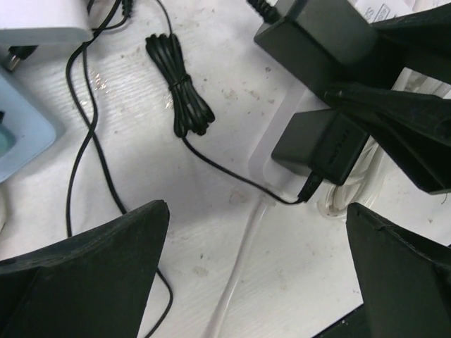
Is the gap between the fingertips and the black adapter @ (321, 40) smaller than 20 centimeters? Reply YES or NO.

YES.

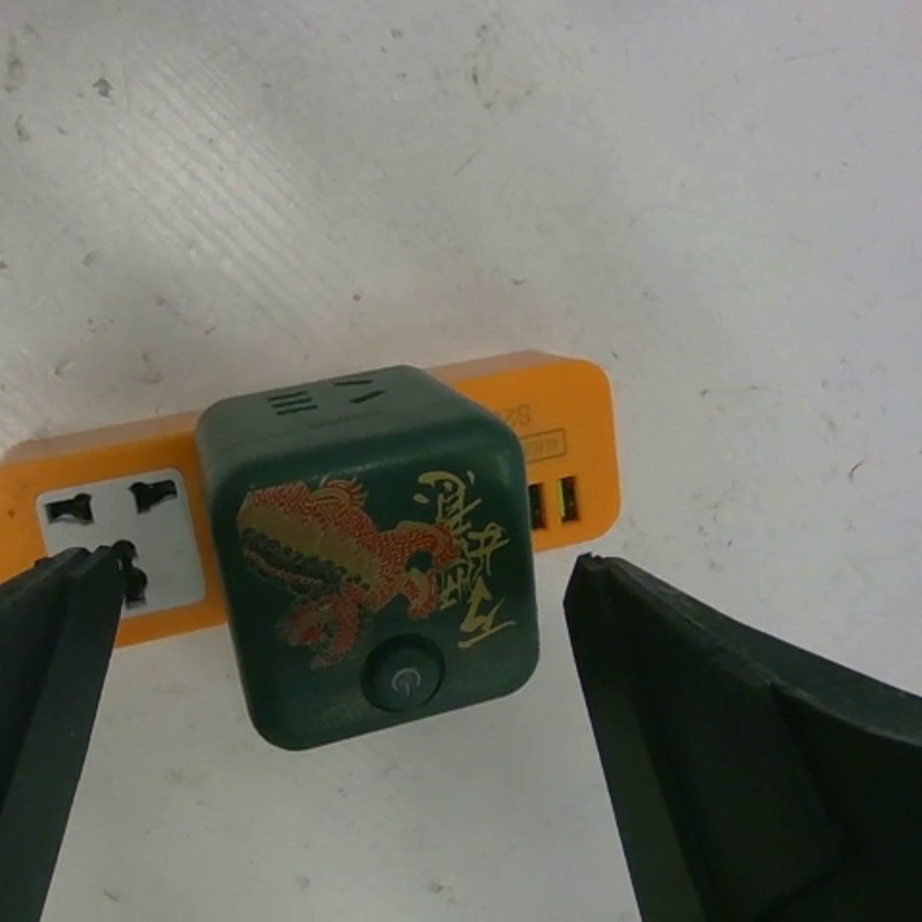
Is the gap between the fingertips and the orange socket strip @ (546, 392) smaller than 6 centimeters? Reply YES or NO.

NO.

